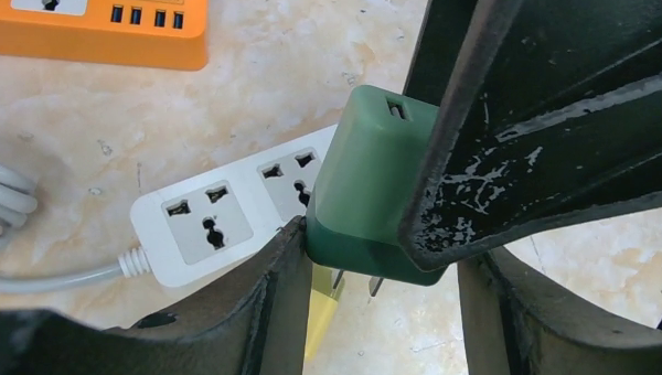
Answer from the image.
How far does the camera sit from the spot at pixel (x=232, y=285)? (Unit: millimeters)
96
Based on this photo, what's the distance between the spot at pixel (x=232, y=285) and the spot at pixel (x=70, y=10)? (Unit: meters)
0.236
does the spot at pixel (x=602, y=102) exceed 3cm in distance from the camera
yes
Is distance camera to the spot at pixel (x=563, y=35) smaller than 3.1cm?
no
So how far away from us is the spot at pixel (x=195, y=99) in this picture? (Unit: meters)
0.296
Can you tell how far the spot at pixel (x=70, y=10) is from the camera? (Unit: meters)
0.266
